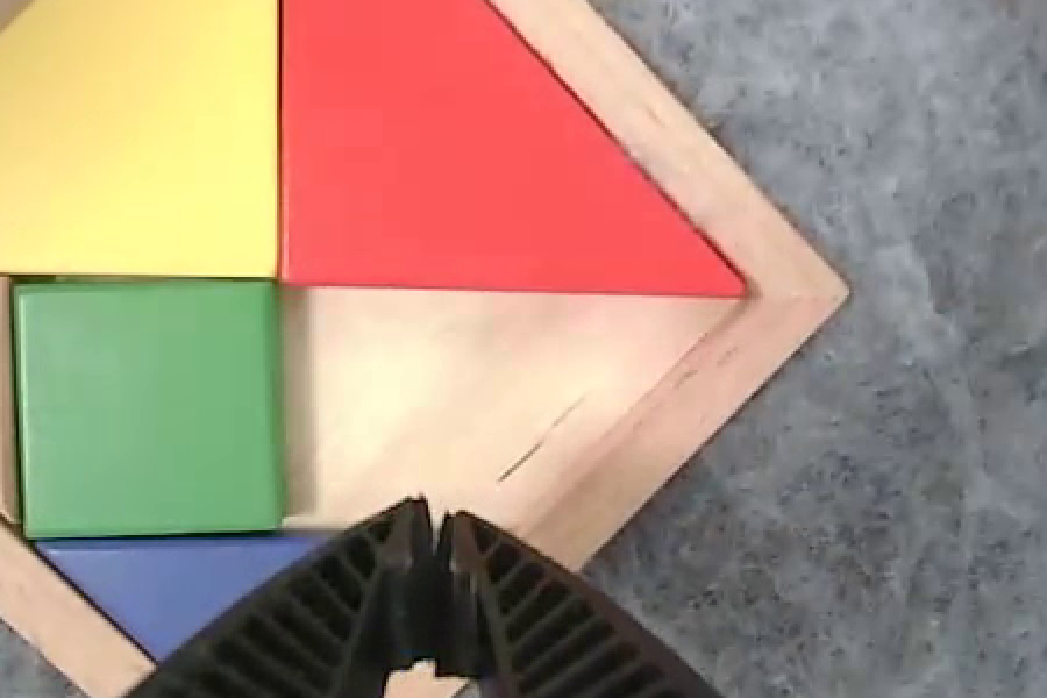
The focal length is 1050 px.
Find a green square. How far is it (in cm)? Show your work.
Position in the image: (147, 406)
Opposite edges: (18, 410), (281, 404)
Size in the image = sqrt((281 - 18)^2 + (410 - 404)^2) = 263 px
Actual size: about 3.7 cm
Distance = focal length * actual size / size in the image = 1050 * 3.7 / 263 = 14.8 cm
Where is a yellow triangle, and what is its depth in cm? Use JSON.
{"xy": [101, 117], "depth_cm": 15.0}
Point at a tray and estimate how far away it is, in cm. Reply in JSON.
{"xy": [773, 289], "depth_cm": 16.5}
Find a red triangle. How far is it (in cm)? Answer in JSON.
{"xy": [450, 117], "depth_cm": 15.5}
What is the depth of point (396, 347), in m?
0.16
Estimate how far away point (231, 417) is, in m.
0.15
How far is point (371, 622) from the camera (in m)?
0.11
